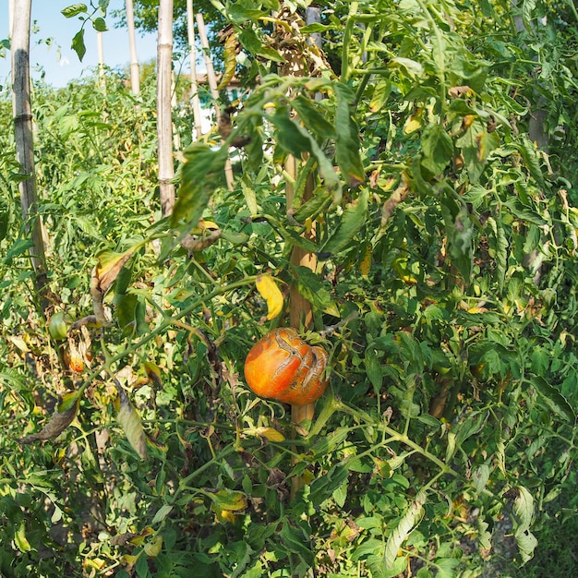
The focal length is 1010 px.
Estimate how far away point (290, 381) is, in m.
1.183
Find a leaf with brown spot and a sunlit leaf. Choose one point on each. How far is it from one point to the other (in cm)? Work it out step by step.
Leaf with brown spot: at (130, 423), depth: about 104.2 cm
Sunlit leaf: at (347, 138), depth: about 90.9 cm
Offset in the image plane: about 34.8 cm
Depth offset = 104.2 - 90.9 = 13.3 cm
Straight-line distance = sqrt(offset in the image plane^2 + depth offset^2) = sqrt(34.8^2 + 13.3^2) = 37.3 cm
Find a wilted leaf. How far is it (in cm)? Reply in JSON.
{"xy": [403, 530], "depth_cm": 122.4}
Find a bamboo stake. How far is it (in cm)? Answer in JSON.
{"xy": [298, 259], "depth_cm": 125.1}
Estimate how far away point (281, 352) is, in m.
1.181
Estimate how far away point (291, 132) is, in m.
0.862
